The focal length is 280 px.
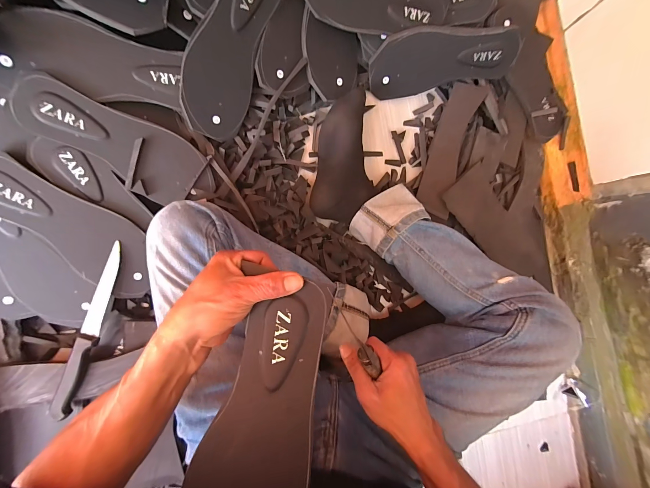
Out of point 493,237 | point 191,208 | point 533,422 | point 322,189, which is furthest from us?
point 533,422

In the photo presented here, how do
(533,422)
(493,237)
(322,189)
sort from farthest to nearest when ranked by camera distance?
1. (533,422)
2. (493,237)
3. (322,189)

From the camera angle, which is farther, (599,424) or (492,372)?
(599,424)

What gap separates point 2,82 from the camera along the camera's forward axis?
33.8 cm

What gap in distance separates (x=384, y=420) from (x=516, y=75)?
2.129ft

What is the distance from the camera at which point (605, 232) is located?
1.723 ft

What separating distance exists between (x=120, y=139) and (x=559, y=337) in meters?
0.653

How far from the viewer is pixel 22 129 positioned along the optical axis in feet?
1.158

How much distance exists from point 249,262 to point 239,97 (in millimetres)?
311

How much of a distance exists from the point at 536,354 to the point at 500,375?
54 millimetres

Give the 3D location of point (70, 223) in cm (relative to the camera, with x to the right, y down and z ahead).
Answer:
(-35.8, -2.9, 39.1)

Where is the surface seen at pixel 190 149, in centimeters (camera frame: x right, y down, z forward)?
(-20.3, -14.3, 42.0)

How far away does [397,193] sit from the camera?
1.554 ft

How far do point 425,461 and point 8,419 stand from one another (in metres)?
0.592

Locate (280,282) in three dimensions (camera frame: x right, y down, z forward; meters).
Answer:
(-0.039, 0.034, 0.242)

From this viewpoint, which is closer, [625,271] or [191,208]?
[191,208]

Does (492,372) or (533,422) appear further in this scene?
(533,422)

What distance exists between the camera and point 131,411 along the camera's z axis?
23.1 centimetres

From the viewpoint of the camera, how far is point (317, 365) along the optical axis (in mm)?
243

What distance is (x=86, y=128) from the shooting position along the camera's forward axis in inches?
14.74

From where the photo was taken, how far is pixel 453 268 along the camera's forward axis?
0.426m

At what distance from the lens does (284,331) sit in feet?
0.813

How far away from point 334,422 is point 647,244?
590 millimetres
